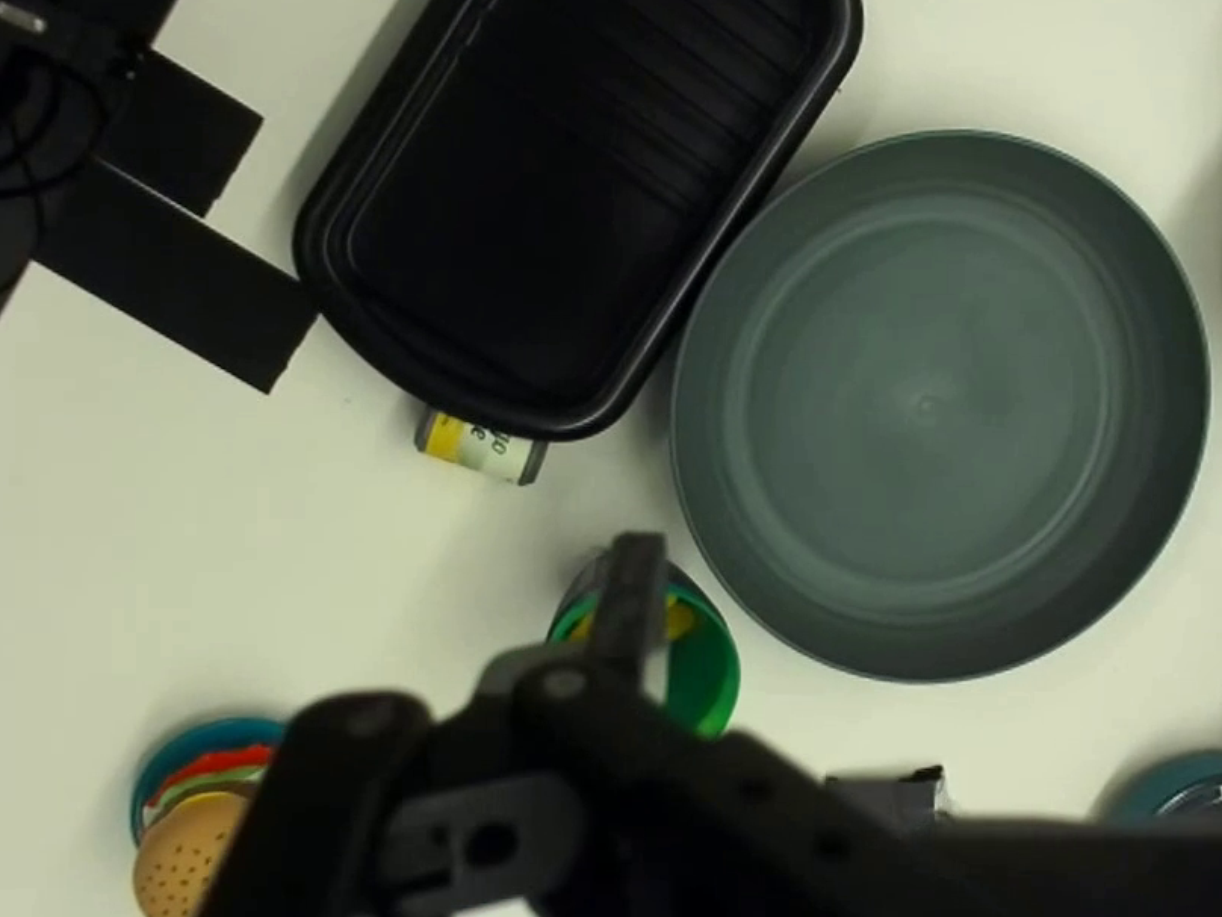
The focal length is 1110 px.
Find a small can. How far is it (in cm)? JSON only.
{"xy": [502, 454], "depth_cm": 47.9}
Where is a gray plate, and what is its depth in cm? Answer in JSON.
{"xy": [939, 383], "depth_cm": 53.0}
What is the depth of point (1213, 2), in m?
0.521
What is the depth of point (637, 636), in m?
0.128
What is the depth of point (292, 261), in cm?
44.9
